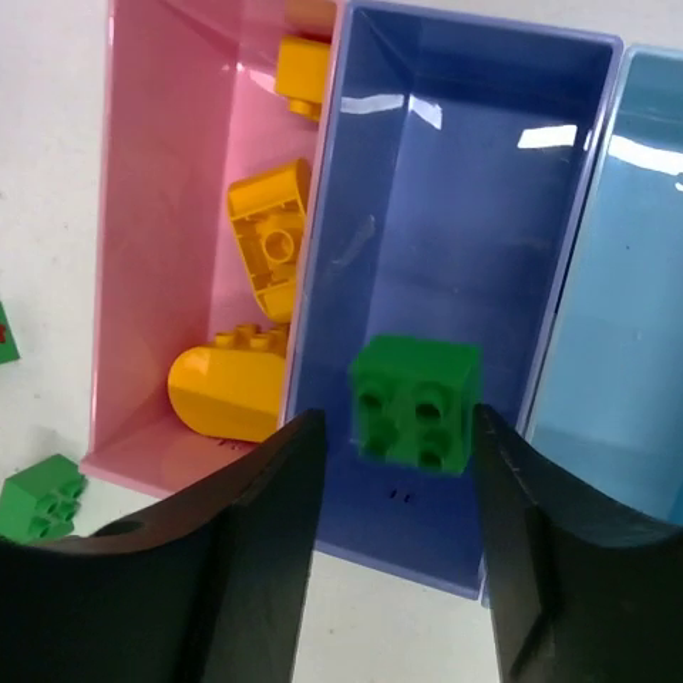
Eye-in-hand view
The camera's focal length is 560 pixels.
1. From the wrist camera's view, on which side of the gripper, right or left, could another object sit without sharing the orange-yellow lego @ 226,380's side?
right
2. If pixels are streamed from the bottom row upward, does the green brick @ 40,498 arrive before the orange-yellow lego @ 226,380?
yes
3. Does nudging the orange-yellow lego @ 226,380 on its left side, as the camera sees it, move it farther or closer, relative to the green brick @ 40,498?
farther
